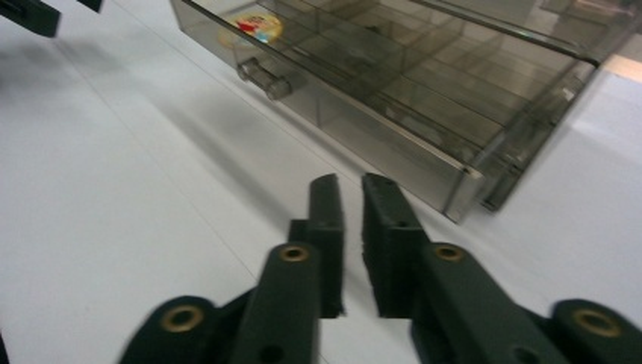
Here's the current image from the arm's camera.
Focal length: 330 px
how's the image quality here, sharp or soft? It's a bit soft and grainy overall.
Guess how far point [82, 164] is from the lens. 23.8 centimeters
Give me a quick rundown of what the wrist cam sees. A black two-fingered gripper is in the foreground over a pale, whitish surface. Beyond it is a smoky see-through plastic organizer with divided compartments and a small handle on the front. Part of another black object pokes in at the upper left.
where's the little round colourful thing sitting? It's at the left end of the see-through plastic organizer.
